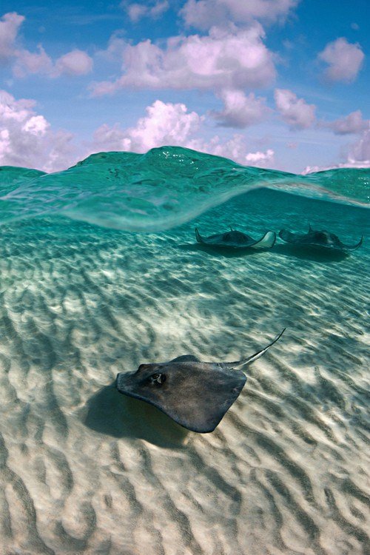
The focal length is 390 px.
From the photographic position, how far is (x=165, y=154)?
46.4 ft

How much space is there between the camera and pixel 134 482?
3256 mm

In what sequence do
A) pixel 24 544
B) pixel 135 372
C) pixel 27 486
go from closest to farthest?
pixel 24 544 → pixel 27 486 → pixel 135 372

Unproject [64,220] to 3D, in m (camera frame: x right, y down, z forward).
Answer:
(-4.61, -2.17, 14.81)

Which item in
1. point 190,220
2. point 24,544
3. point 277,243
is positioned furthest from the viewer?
point 190,220

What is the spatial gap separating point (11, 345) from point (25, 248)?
5.56 metres

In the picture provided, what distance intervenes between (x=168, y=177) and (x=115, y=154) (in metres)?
2.90

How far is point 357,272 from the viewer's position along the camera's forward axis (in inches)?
409

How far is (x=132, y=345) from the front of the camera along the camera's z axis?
5.51 m

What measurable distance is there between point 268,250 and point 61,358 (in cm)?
772

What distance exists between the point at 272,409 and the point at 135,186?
35.4 feet

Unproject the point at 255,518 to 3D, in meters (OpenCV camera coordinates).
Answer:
(0.56, 1.89, 3.04)

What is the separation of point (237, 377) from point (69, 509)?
1.85 m

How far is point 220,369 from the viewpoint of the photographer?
13.0 ft

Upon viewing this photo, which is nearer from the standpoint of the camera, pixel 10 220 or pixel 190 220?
pixel 10 220

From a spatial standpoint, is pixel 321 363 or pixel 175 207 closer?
pixel 321 363

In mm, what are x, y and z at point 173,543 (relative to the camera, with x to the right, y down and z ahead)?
(-83, 1914, 2779)

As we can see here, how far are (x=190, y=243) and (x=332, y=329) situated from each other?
627cm

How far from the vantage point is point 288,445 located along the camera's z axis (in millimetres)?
3812

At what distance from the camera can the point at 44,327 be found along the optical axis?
236 inches

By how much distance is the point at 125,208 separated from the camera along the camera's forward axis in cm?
1305

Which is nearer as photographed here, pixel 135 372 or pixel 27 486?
pixel 27 486

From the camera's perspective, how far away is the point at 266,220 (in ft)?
77.6
